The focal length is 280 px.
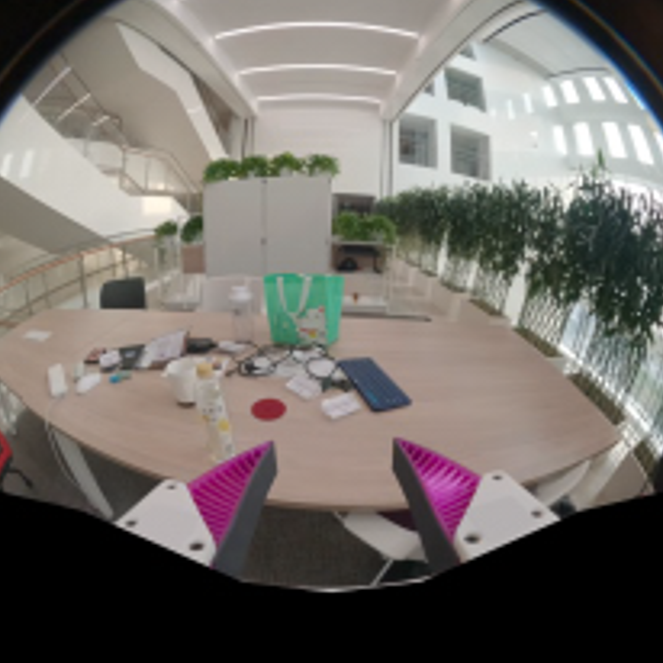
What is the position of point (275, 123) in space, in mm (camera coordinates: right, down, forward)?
(-1486, -5505, 5822)

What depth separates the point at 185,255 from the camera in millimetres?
3451

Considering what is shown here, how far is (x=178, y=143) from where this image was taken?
4.713m

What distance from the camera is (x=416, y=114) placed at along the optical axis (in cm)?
521.9

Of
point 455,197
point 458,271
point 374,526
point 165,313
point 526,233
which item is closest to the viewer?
point 374,526

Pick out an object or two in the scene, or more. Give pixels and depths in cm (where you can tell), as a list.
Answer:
- large oval wooden table (455, 391): 78.3 cm
- blue book (374, 384): 80.0 cm
- staircase (85, 172)

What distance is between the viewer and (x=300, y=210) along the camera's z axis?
3129 mm

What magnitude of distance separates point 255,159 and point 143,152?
376.6cm

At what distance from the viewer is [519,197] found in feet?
6.985

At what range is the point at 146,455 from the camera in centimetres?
47.9

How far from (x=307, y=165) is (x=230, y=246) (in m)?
1.391

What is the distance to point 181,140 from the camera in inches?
185.17

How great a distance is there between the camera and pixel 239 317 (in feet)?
3.293

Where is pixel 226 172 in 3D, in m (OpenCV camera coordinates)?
(-1.322, -2.026, 2.976)

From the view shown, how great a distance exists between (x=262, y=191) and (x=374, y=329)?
8.741ft

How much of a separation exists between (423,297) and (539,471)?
4212 mm

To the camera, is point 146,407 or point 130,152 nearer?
point 146,407

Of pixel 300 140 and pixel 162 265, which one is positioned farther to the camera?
pixel 300 140
